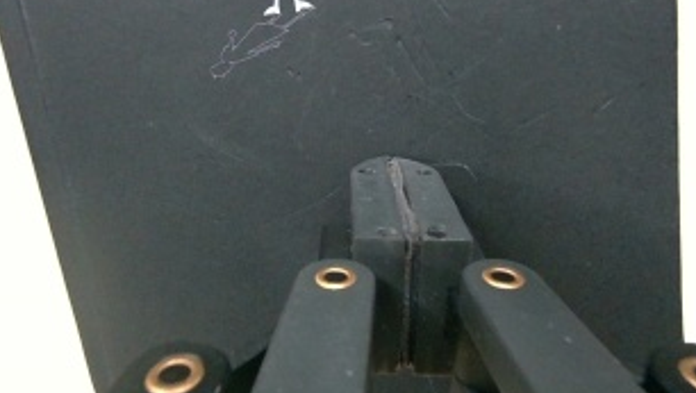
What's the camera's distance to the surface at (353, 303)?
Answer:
6.6 centimetres
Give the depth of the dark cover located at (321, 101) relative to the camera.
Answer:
11.6 centimetres
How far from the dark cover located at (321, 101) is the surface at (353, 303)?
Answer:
6.3 centimetres
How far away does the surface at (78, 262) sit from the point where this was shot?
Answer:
13.3 centimetres
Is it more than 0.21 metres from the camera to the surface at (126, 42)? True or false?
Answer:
false
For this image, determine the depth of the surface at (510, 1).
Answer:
10.4 centimetres
